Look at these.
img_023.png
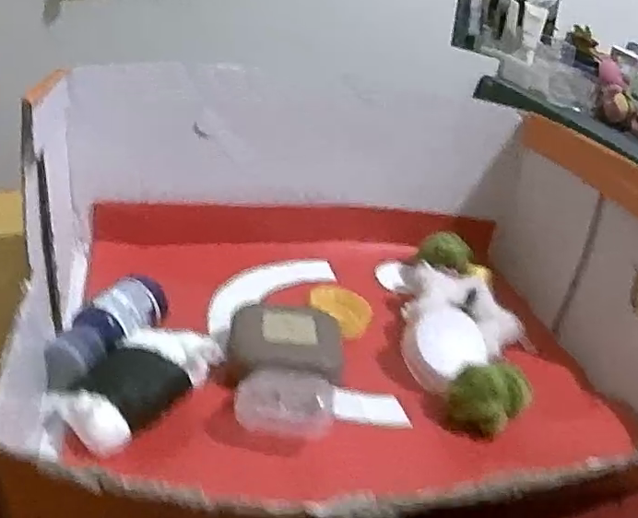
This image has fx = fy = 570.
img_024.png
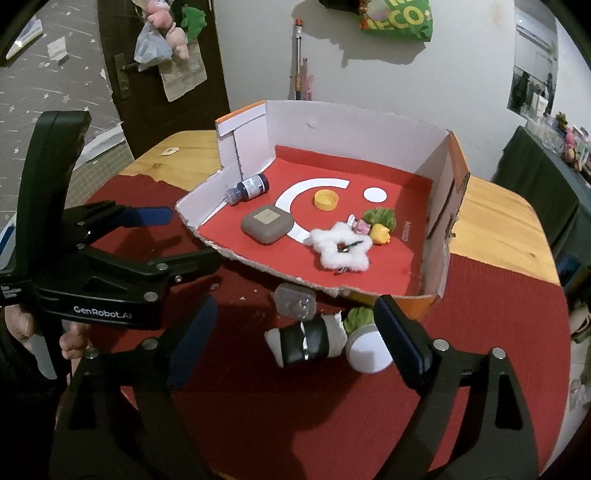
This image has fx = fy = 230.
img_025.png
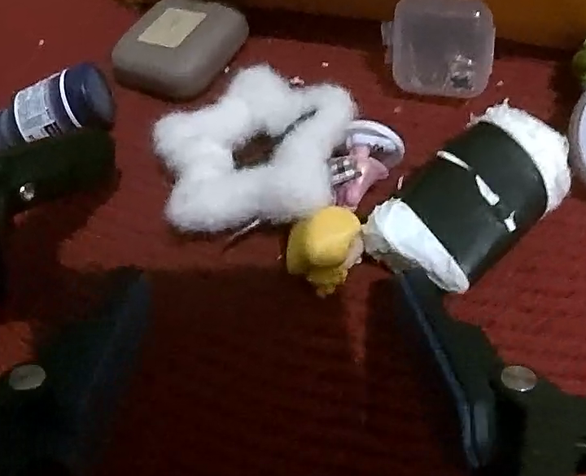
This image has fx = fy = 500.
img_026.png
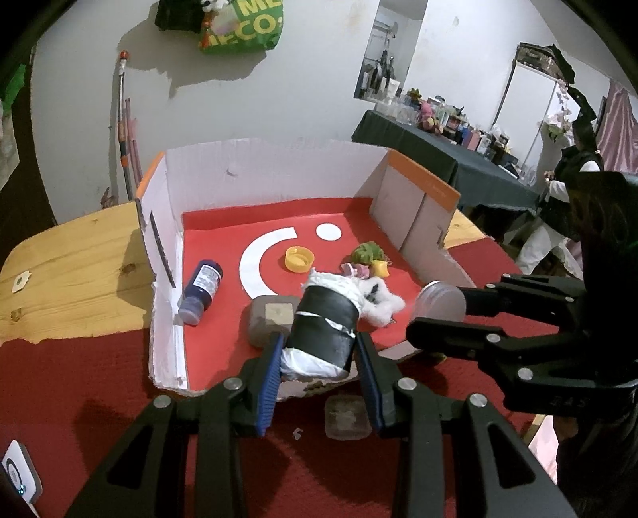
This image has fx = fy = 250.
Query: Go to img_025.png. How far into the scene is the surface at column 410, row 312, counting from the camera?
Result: Roughly 103 millimeters.
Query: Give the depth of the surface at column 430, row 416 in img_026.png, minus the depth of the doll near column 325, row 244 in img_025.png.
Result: -70 millimeters.
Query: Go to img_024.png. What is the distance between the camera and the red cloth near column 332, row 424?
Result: Roughly 125 millimeters.
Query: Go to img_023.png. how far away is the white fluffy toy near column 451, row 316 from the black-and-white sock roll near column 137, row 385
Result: Roughly 145 millimeters.
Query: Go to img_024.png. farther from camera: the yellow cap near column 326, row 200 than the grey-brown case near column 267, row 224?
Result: Yes.
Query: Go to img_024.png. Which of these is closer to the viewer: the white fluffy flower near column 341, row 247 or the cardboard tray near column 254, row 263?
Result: The cardboard tray.
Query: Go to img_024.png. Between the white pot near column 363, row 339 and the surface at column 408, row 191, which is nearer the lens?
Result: The white pot near column 363, row 339.
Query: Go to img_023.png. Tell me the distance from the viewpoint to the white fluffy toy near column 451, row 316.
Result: Roughly 256 millimeters.
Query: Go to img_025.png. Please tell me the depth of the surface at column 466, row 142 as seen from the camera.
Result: Roughly 131 millimeters.
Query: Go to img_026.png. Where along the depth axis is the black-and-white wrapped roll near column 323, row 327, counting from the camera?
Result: Roughly 111 millimeters.
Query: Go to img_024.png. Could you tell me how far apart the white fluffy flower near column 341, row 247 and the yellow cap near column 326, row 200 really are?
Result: Roughly 79 millimeters.
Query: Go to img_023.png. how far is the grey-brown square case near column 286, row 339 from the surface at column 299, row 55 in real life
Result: Roughly 1126 millimeters.
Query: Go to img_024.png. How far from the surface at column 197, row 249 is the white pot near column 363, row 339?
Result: Roughly 206 millimeters.
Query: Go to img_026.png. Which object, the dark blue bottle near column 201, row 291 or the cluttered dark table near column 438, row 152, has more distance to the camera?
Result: The cluttered dark table.
